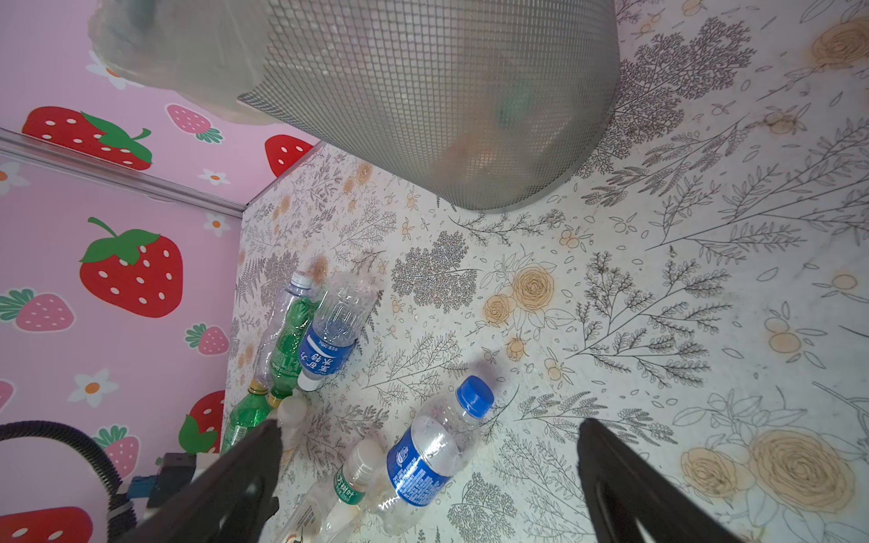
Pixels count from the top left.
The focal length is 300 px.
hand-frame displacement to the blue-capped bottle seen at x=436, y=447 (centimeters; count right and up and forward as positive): (+0.8, -16.7, +10.9)
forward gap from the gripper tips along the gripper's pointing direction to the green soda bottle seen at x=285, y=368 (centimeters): 27.2
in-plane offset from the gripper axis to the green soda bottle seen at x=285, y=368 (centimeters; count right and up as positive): (-20.6, -23.7)
